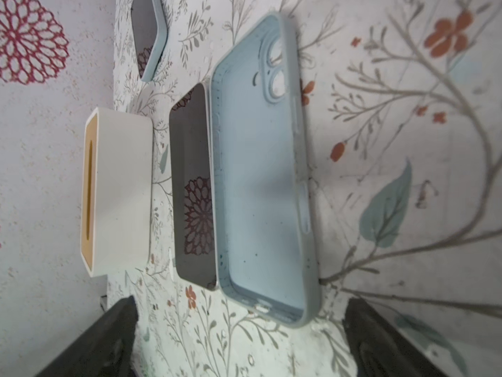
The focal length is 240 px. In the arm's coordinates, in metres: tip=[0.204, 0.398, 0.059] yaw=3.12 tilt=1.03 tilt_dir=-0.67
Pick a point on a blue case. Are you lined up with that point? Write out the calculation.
Blue case: pixel (267, 265)
Going straight down, the gripper lands at: (302, 293)
Gap right in the picture ≈ -0.025 m
Gap up in the picture ≈ 0.007 m
Picture right, in the arm's axes = (cos(yaw), sin(yaw)) = (cos(3.12), sin(3.12)) = (-1.000, 0.022)
Picture up, in the arm's axes = (-sin(yaw), cos(yaw)) = (-0.022, -1.000)
Move = gap right * picture right + gap up * picture up = -0.025 * (-1.000, 0.022) + 0.007 * (-0.022, -1.000) = (0.025, -0.008) m
New position = tip + move = (0.204, 0.398) + (0.025, -0.008) = (0.229, 0.390) m
Length of the move = sqrt(0.025^2 + (-0.008)^2) = 0.026 m
Lined up (within 0.02 m)? 0.026 >= 0.02, so no
